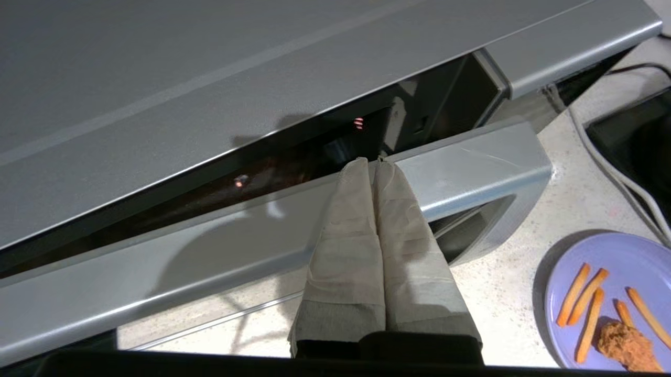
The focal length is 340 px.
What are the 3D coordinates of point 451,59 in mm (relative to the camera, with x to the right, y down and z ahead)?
(51, -57, 148)

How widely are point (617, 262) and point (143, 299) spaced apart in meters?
0.462

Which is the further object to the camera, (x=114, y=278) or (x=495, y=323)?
(x=495, y=323)

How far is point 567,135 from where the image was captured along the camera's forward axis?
1.414ft

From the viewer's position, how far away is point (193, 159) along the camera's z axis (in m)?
0.143

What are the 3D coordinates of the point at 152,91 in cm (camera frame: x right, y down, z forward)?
(-8.5, -4.5, 15.4)

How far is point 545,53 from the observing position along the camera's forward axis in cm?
14.5

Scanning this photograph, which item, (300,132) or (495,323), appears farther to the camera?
(495,323)

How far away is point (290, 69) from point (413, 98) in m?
0.060

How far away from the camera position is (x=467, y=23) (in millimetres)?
153

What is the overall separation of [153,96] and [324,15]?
8.8cm

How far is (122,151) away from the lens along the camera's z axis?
0.146m

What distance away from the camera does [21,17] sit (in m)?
0.174

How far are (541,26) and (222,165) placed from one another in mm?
154

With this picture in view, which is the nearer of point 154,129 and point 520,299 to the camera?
point 154,129

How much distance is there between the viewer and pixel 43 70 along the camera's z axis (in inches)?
6.39

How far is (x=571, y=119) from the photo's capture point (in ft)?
1.435

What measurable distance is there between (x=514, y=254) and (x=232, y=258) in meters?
0.370

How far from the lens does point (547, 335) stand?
372 millimetres

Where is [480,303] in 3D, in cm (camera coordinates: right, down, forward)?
(16.6, 13.1, 38.6)

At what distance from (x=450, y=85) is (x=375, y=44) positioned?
42 mm
